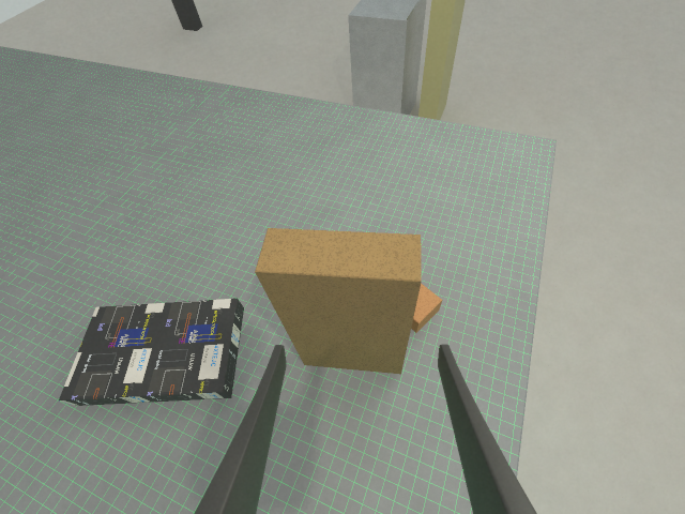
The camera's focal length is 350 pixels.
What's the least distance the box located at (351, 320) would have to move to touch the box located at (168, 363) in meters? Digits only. 0.089
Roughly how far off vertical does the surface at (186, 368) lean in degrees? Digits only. 90
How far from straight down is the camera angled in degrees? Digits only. 34
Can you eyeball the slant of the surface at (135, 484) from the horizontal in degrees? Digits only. 0
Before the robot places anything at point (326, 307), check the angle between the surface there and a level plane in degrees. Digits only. 90
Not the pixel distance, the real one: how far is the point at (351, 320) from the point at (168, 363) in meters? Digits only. 0.259
